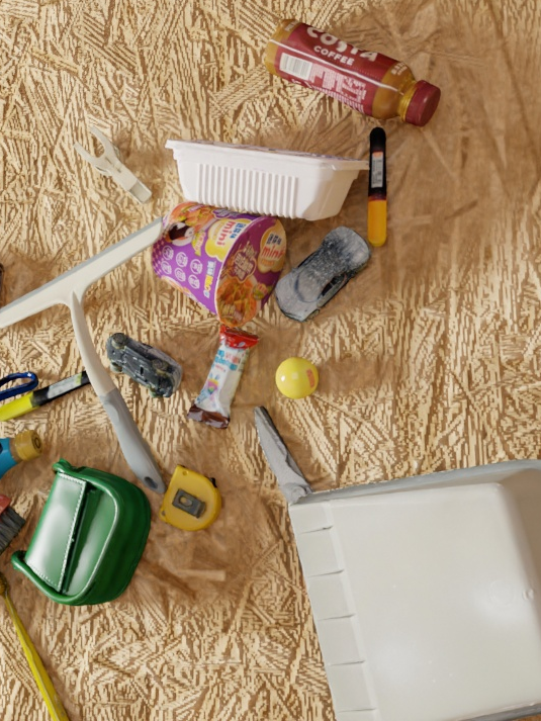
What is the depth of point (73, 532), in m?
0.89
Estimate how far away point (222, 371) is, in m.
0.91
